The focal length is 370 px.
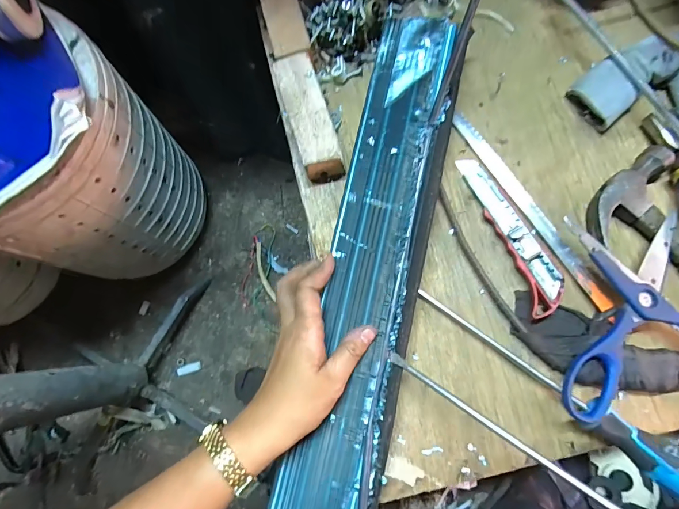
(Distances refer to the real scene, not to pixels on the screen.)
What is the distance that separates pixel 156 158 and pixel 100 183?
0.352 ft

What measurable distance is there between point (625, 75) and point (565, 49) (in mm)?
67

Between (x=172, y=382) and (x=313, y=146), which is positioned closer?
(x=313, y=146)

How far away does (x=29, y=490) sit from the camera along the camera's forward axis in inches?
25.09

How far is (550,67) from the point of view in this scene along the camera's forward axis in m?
0.384

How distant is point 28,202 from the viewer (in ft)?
1.196

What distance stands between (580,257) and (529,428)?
15.7 centimetres

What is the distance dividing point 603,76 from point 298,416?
417 millimetres

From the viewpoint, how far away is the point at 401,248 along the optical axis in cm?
32.5

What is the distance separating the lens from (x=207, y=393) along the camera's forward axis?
2.209 feet

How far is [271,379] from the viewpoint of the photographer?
29.0 centimetres

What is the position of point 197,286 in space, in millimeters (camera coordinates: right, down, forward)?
(-264, 59, 687)

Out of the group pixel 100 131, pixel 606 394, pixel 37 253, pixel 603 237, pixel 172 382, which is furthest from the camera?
pixel 172 382

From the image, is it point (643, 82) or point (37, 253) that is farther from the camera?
point (37, 253)

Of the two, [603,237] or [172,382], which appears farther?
[172,382]

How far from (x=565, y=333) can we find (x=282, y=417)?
25.3 centimetres

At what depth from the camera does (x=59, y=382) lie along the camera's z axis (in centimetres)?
44.7

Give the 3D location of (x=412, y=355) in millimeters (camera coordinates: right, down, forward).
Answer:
(66, 92, 336)

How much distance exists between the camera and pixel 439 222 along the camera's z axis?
0.360m

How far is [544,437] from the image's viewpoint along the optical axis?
1.033 ft

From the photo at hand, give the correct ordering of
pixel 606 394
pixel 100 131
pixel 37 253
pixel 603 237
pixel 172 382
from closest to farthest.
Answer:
pixel 606 394, pixel 603 237, pixel 100 131, pixel 37 253, pixel 172 382

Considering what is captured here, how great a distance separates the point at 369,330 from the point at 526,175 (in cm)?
22.1

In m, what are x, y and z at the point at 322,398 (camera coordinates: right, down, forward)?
(-0.013, 0.109, 0.279)
